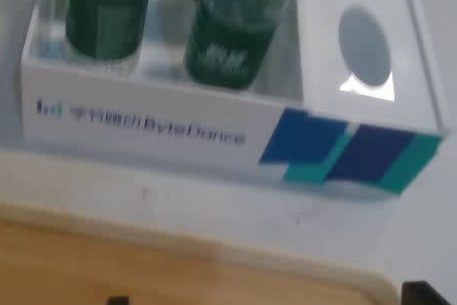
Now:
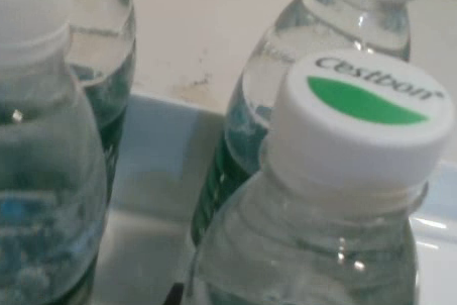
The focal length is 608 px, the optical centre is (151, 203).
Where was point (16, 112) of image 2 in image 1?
out of view
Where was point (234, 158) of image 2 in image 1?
out of view
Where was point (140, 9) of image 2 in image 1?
out of view
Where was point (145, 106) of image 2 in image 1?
out of view
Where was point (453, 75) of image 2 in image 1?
out of view
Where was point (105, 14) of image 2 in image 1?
out of view
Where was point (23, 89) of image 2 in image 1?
out of view
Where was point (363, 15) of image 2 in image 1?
out of view
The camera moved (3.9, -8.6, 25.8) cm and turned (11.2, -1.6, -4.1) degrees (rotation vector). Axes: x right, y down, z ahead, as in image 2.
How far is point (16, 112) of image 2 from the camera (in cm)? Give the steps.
Match in image 1: out of view, so can't triangulate
Depth ≈ 13.7 cm
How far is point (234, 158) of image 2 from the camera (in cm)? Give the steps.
Match in image 1: out of view, so can't triangulate
Depth ≈ 23.4 cm
